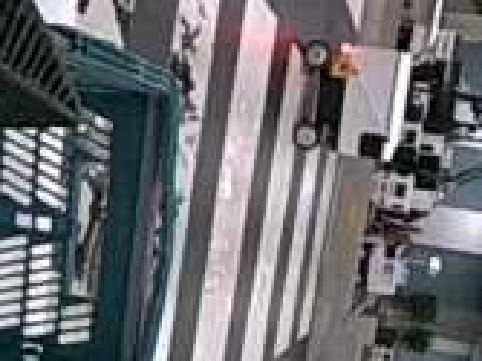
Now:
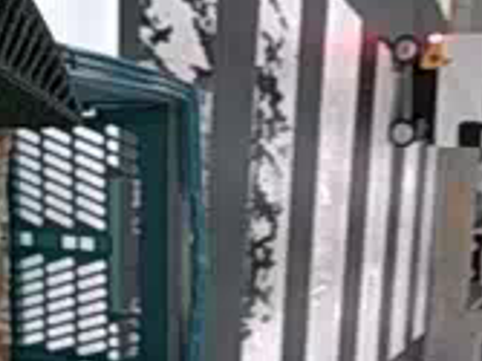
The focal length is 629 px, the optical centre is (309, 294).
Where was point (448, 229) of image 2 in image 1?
[340, 235]
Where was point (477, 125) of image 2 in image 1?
[378, 138]
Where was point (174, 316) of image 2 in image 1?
[135, 304]
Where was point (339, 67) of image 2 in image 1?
[251, 64]
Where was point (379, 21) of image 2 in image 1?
[294, 24]
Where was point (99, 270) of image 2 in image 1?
[55, 251]
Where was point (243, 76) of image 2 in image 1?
[157, 59]
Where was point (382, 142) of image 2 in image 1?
[286, 143]
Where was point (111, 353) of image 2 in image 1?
[59, 336]
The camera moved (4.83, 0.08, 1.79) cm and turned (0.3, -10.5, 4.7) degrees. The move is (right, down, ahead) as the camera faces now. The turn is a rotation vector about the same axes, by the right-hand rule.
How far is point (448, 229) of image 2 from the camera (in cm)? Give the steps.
In image 1: (340, 235)
Lens distortion: small
Corrected for the turn = (340, 235) rotated by (-0.3, 10.5, -4.7) degrees = (453, 230)
Shift in x = 453 - 448 = 5 px, too small to triangulate
Estimated depth ~ 686.1 cm
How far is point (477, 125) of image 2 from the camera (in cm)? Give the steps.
In image 1: (378, 138)
Lens distortion: small
Corrected for the turn = (378, 138) rotated by (-0.3, 10.5, -4.7) degrees = (484, 126)
Shift in x = 484 - 477 = 7 px, too small to triangulate
Estimated depth ~ 407.5 cm
